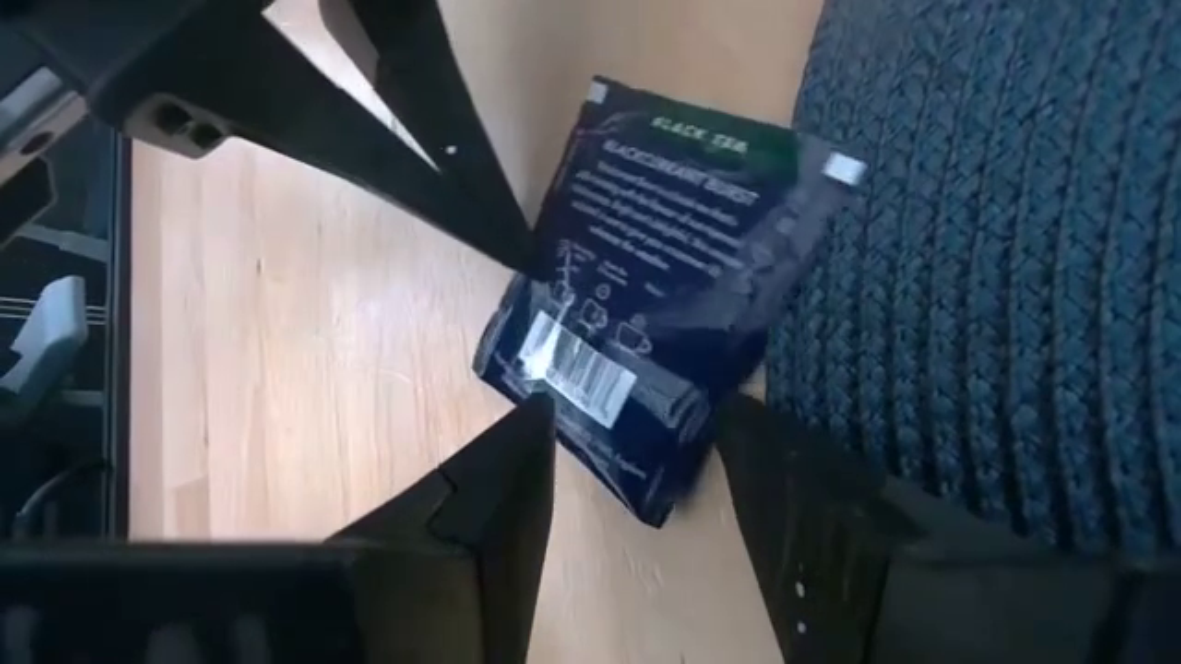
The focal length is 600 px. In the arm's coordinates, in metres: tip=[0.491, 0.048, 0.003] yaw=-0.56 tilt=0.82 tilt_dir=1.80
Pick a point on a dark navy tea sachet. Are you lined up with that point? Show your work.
Dark navy tea sachet: at (646, 297)
Where the gripper would land if it went straight down: (659, 434)
Error right in the picture: about -0.002 m
Error up in the picture: about 0.026 m
Picture right, in the arm's axes = (cos(yaw), sin(yaw)) = (cos(-0.56), sin(-0.56)) = (0.847, -0.531)
Picture up, in the arm's axes = (-sin(yaw), cos(yaw)) = (0.531, 0.847)
Move = error right * picture right + error up * picture up = -0.002 * (0.847, -0.531) + 0.026 * (0.531, 0.847) = (0.012, 0.023) m
New position = tip + move = (0.491, 0.048) + (0.012, 0.023) = (0.503, 0.071) m
Distance to move = sqrt(0.012^2 + 0.023^2) = 0.026 m
Lined up (within 0.02 m)? 0.026 >= 0.02, so no
